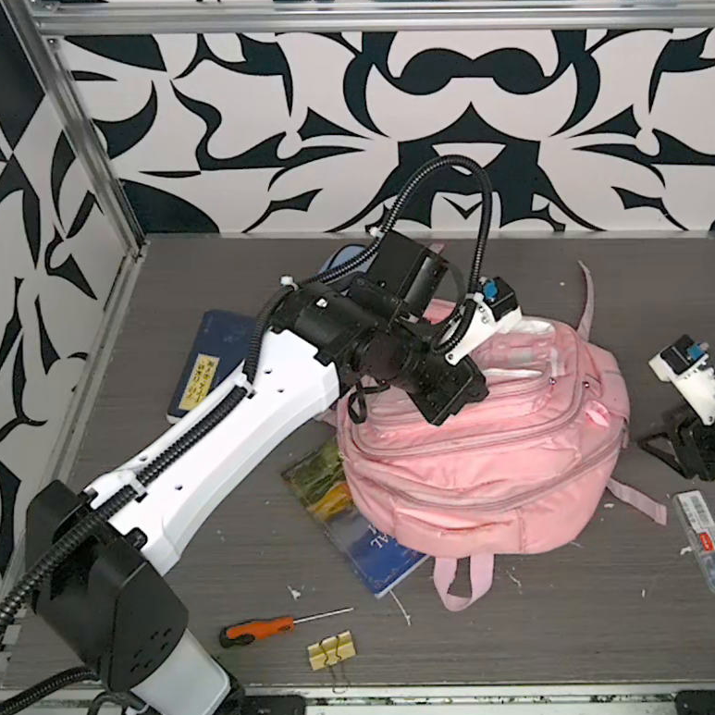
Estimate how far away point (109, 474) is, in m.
0.452
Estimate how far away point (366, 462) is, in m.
0.786
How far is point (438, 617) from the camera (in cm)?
84.1
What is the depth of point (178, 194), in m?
1.217
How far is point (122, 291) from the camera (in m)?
1.237
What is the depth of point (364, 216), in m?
1.268
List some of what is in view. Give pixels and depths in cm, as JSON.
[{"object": "small yellow wooden block", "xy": [324, 653], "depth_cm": 78.8}, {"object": "orange handled screwdriver", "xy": [235, 634], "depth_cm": 79.8}]
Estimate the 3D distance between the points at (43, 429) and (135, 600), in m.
0.707
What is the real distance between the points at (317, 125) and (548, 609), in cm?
77.6
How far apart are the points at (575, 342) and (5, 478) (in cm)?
80.0
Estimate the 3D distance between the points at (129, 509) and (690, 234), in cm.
111.2
